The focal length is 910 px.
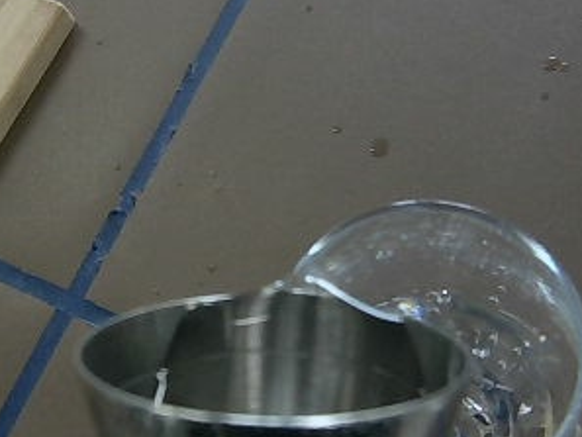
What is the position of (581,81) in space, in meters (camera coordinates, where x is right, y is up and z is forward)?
(0.128, 0.062, 0.421)

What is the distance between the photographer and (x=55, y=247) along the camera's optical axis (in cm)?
43.8

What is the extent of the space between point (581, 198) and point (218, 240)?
0.518ft

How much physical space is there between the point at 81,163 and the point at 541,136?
21.9cm

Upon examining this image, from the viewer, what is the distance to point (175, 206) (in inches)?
17.11

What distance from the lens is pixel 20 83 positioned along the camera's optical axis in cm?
46.5

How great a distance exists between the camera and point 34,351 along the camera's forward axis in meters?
0.42

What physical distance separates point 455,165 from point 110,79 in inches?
7.17

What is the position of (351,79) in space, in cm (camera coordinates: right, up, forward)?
(2.9, 6.7, 44.3)

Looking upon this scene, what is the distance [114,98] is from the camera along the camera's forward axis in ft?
1.52

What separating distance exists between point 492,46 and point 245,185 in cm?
13.2

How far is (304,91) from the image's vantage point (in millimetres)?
445

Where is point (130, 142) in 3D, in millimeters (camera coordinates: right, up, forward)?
(-81, 39, 453)

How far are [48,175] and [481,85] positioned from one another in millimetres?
216

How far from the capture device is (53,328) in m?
0.42

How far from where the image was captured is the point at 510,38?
43.6cm

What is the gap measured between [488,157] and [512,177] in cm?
1.4

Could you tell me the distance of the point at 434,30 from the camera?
17.51 inches
